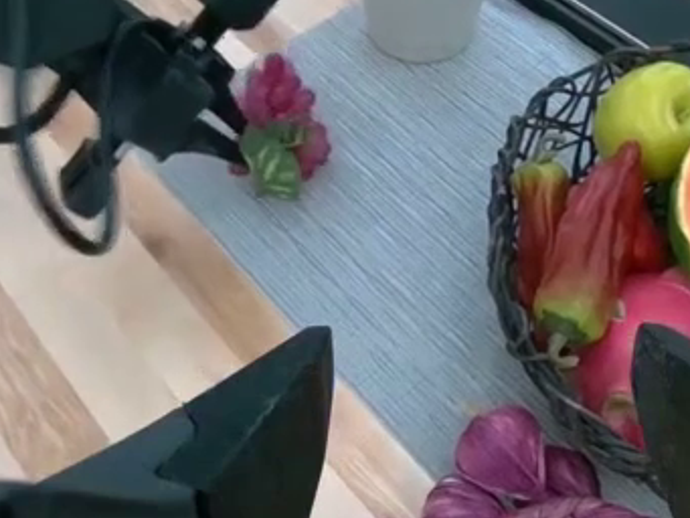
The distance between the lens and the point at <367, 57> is 576 mm.
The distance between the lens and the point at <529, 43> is 575 mm.
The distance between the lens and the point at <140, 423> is 422 mm.
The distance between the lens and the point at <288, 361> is 92 mm.
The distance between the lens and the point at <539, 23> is 587 mm.
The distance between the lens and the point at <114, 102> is 381 mm.
